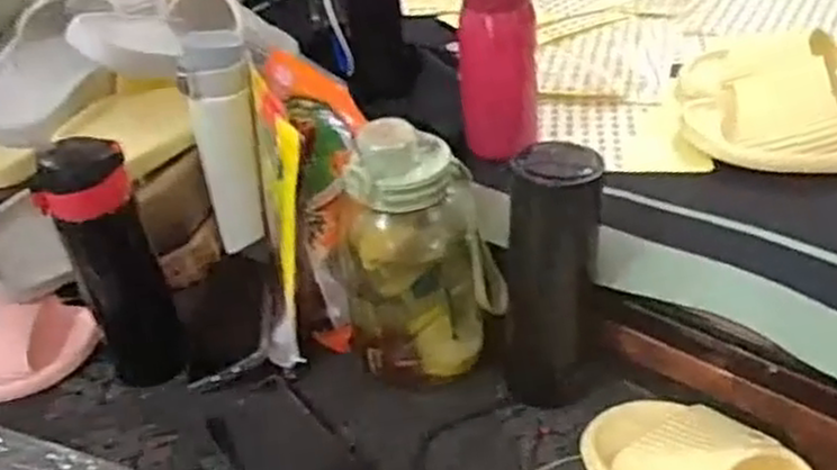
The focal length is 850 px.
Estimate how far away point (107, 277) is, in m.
0.649
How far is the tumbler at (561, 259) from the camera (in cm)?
62.9
